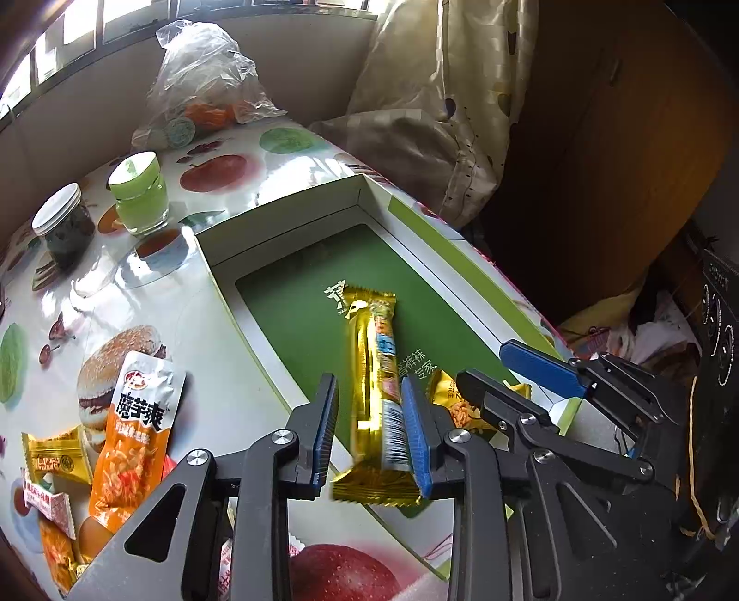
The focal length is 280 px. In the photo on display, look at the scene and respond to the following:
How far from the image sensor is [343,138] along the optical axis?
507 mm

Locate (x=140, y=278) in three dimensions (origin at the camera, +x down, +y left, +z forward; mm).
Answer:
(-26, 183, 175)

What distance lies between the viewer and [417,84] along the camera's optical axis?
1.576 ft

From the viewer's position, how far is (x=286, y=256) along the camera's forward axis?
20.3 centimetres

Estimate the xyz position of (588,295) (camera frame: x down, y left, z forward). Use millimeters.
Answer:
(-46, -690, 687)

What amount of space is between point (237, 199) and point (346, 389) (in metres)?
0.206

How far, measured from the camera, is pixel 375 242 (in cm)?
22.5

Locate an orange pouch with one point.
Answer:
[134,426]

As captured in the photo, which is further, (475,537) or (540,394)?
(540,394)

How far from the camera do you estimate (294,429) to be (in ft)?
0.278

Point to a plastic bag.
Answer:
[203,88]

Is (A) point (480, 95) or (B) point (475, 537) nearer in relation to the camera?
(B) point (475, 537)

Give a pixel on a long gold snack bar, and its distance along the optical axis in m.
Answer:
[374,333], 0.151 m

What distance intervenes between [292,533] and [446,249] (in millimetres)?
204

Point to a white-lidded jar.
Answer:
[65,227]

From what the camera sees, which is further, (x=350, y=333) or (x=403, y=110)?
(x=403, y=110)

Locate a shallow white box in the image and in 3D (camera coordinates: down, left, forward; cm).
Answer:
[277,204], at (-7.7, 6.5, 18.9)

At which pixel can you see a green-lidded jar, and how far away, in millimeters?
(139,194), 170 millimeters

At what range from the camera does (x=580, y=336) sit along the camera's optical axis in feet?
2.155

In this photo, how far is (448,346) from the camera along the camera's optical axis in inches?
7.25

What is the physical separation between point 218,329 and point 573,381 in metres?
0.214

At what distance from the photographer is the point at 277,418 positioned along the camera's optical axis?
14.5 centimetres

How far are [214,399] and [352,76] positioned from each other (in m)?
0.688
